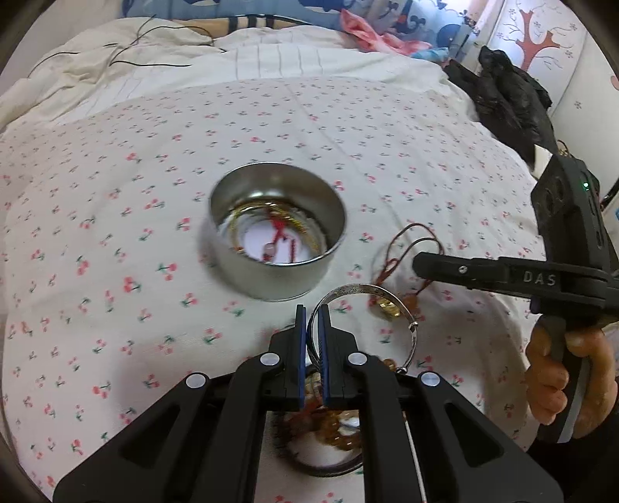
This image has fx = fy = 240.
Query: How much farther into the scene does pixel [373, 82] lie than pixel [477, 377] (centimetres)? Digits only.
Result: 33.9
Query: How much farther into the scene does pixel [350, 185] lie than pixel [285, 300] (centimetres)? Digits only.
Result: 7.4
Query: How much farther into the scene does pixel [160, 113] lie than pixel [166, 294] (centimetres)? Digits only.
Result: 11.9
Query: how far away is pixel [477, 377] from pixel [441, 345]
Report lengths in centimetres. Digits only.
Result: 4.7
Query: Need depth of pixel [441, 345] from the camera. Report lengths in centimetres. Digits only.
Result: 16.4
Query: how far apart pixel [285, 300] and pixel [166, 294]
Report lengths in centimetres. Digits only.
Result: 8.9
